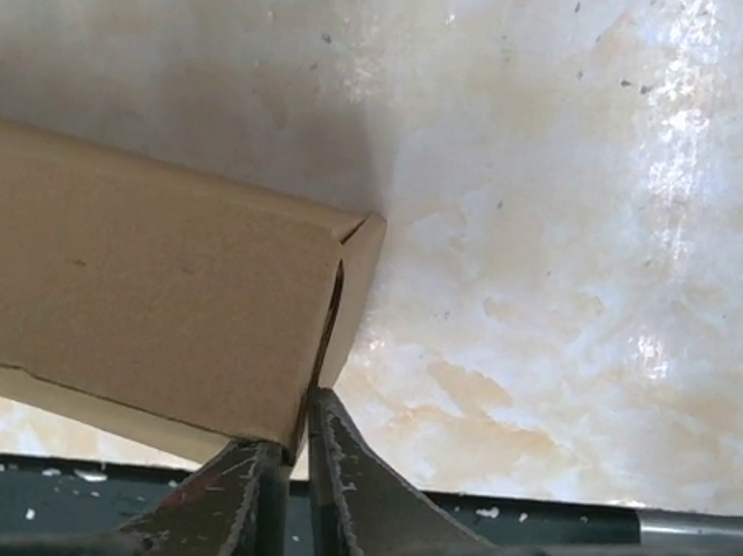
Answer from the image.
The brown cardboard box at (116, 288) lies roughly 4 centimeters from the fingertips.
